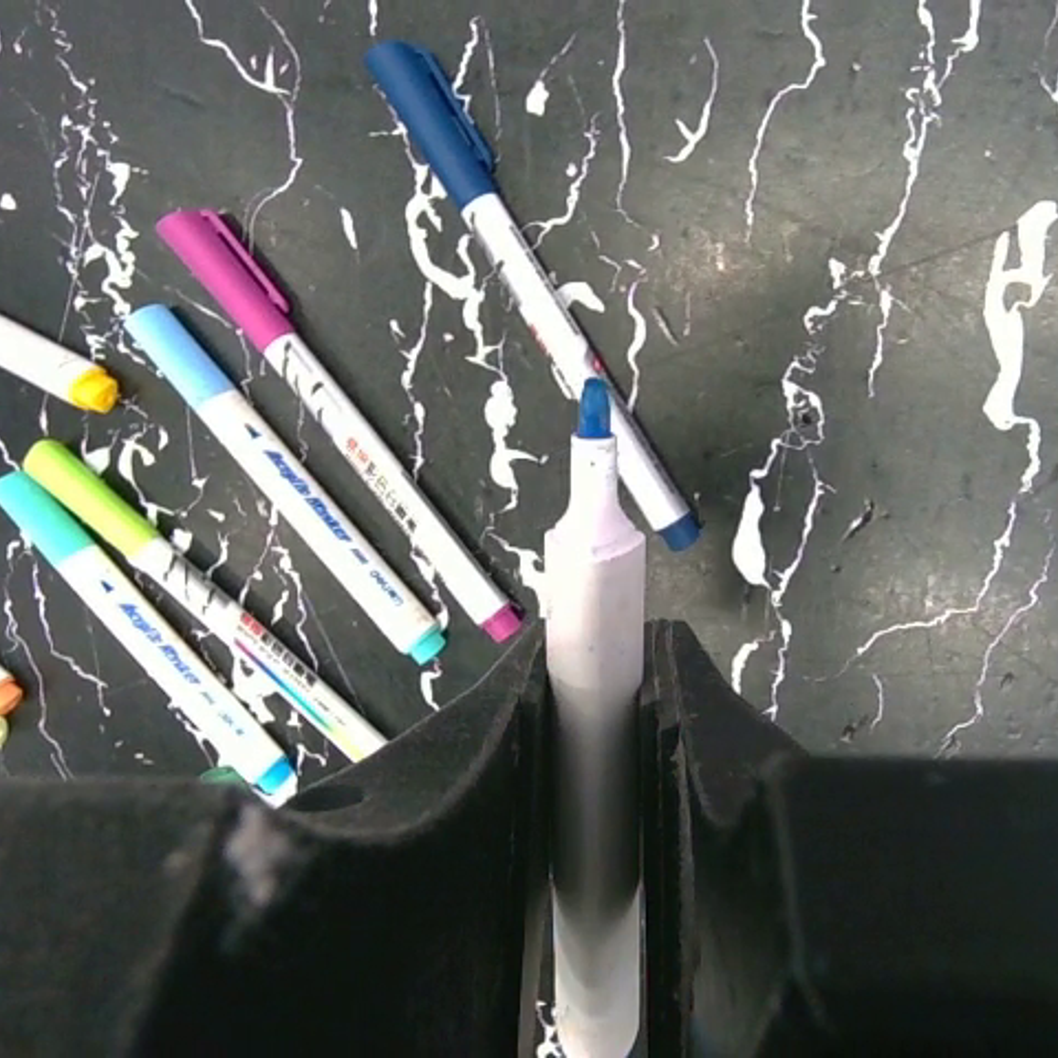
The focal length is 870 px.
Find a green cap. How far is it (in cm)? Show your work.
Pixel: (49, 463)
Endpoints: (34, 448), (142, 546)
Size in pixels = √((142 - 34)² + (546 - 448)²) = 146 px
True size ≈ 4.1 cm
Depth = focal length · true size / size in pixels = 870 · 4.1 / 146 = 24.4 cm
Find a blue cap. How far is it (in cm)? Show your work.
Pixel: (417, 89)
Endpoints: (409, 133), (462, 101)
Size in pixels = √((462 - 409)² + (133 - 101)²) = 62 px
True size ≈ 1.5 cm
Depth = focal length · true size / size in pixels = 870 · 1.5 / 62 = 21.0 cm
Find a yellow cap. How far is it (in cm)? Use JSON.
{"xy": [93, 391], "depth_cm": 23.9}
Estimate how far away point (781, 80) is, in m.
0.199
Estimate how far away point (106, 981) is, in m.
0.030
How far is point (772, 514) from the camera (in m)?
0.226
